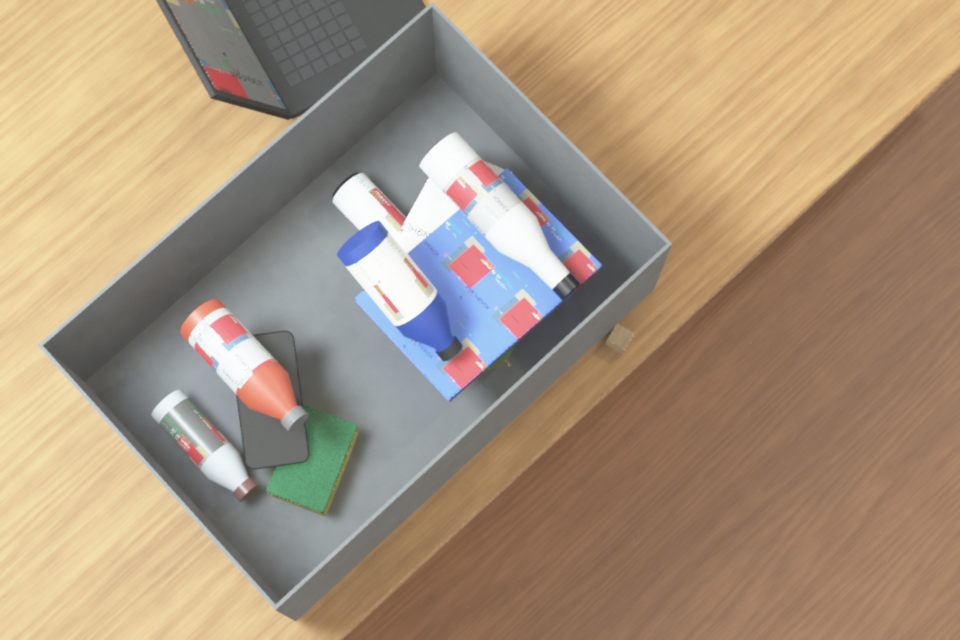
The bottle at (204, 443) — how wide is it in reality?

0.05 m

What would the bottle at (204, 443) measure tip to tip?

0.16 m

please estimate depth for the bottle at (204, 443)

2.13 m

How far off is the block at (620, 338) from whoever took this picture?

2.19 m

